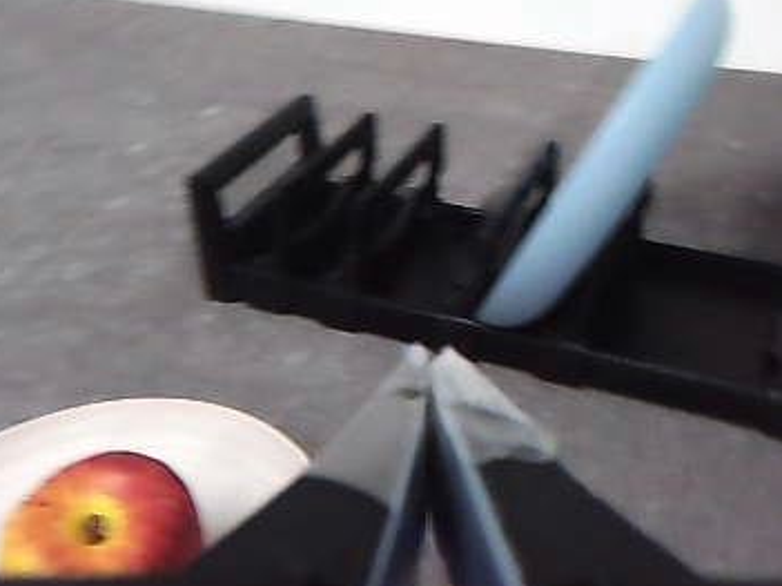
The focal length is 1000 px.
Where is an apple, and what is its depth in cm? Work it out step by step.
Location: (114, 513)
Endpoints: (10, 515), (195, 510)
Span in the image = √((195 − 10)² + (515 − 510)²) = 185 px
True span ≈ 6.3 cm
Depth = focal length × true span / span in the image = 1000 × 6.3 / 185 = 34.1 cm
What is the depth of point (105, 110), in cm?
79.5
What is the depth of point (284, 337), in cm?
53.5
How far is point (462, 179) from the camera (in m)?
0.667
